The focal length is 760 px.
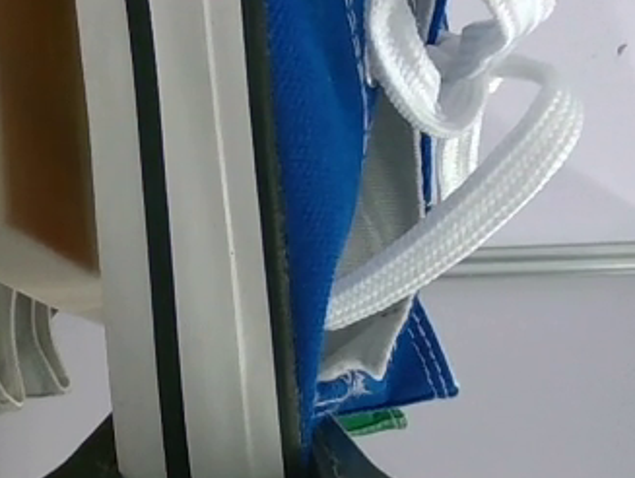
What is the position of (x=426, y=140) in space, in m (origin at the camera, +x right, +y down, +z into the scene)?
(0.020, -0.019, 0.153)

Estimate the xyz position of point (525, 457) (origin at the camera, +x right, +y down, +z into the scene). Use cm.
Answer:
(24.1, 25.6, 89.9)

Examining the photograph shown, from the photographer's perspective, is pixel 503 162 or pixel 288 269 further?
pixel 503 162

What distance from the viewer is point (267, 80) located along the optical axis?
99mm

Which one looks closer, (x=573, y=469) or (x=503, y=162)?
(x=503, y=162)

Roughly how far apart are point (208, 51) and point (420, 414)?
34.26 inches

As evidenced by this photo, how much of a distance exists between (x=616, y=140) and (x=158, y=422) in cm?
75.6

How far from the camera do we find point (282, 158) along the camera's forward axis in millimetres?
110

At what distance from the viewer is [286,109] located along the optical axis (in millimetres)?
111

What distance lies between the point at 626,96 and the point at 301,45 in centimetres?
66.5

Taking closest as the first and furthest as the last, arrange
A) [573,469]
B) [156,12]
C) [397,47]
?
[156,12] → [397,47] → [573,469]

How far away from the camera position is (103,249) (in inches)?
3.79

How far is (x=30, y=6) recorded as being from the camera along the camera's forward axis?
12.7 centimetres

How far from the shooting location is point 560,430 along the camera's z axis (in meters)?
0.913

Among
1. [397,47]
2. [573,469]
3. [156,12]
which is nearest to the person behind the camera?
[156,12]

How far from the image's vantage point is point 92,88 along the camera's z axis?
3.74 inches

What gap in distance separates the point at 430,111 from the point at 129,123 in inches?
2.58

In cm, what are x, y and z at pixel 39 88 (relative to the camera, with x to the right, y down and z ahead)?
(-4.8, -2.6, 12.9)

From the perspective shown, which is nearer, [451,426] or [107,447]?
[107,447]

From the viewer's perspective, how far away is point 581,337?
37.89 inches

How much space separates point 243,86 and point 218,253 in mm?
21

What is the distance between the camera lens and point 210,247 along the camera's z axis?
9.6 cm
